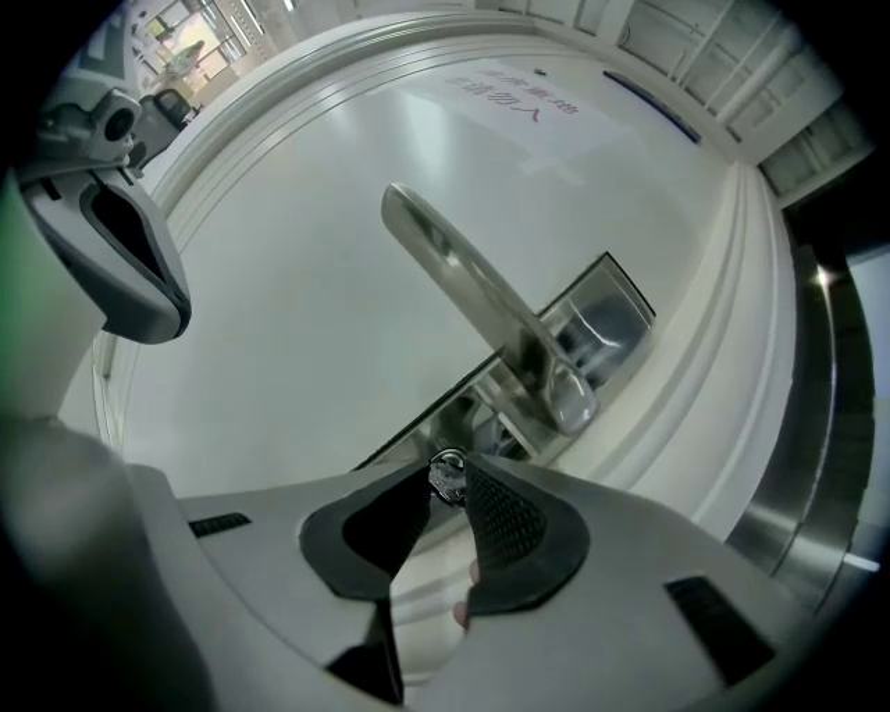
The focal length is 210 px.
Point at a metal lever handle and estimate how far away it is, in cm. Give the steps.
Position in the image: (465, 276)
Edge pixels: (470, 319), (509, 288)
Size in the image = √((509 - 470)² + (319 - 288)²) = 50 px
Actual size ≈ 1.9 cm
Depth = focal length · actual size / size in the image = 210 · 1.9 / 50 = 8.0 cm
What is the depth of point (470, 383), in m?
0.13
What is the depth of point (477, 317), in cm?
8.0
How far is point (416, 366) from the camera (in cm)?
13.7
